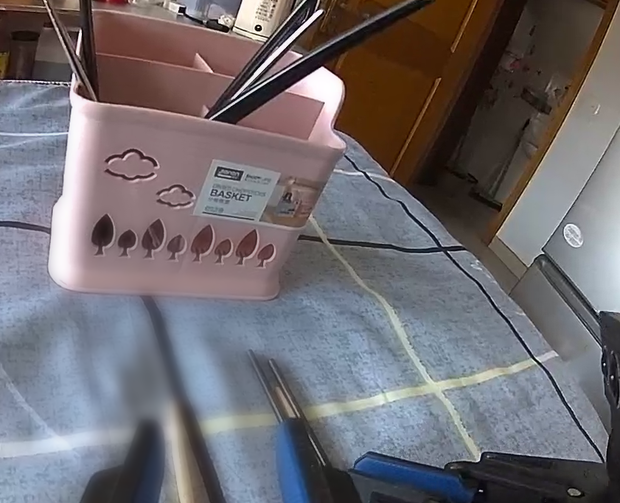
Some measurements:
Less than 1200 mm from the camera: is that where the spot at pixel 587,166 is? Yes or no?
no
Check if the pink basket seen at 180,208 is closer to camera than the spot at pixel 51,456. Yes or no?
no
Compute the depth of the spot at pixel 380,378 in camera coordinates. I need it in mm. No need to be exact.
274 mm
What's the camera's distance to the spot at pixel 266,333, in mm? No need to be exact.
261 mm
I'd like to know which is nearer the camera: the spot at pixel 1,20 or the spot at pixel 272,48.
the spot at pixel 272,48
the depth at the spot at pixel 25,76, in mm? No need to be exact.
1166 mm
